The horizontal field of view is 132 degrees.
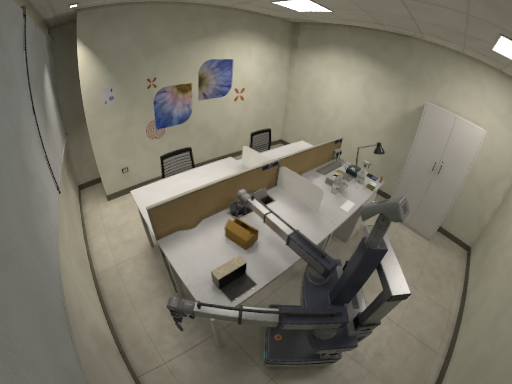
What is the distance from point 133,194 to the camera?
1.83 metres

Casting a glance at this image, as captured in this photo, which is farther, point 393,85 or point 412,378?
point 393,85

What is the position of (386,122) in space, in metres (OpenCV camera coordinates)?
(2.071, -1.103, 2.993)

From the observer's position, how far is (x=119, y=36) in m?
1.86

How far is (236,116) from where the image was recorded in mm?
3770

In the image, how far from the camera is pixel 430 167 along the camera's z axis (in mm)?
2309

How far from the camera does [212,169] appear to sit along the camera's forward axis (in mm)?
2285

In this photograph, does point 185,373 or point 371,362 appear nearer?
point 185,373

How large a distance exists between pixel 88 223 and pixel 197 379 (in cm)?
240.5

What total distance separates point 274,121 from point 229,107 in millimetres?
1236

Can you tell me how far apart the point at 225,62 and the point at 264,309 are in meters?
3.39

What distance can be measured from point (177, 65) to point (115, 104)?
998 millimetres

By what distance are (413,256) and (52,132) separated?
4.47 meters

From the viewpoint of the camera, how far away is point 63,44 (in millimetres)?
1747

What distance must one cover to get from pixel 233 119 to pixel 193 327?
3.25 m

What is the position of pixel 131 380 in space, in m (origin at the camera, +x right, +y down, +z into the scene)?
(-0.895, 1.356, 1.007)

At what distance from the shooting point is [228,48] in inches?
116.18

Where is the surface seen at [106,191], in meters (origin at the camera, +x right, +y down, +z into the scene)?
(-2.196, -0.007, 2.759)

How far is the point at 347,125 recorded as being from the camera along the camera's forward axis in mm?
3562

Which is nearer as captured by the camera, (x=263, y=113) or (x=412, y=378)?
(x=412, y=378)

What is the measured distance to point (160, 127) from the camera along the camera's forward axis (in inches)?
115.19

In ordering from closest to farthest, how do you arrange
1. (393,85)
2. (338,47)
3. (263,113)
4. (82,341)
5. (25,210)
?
(25,210), (82,341), (393,85), (338,47), (263,113)

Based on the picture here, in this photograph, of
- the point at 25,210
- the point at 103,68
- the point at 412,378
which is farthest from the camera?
the point at 103,68
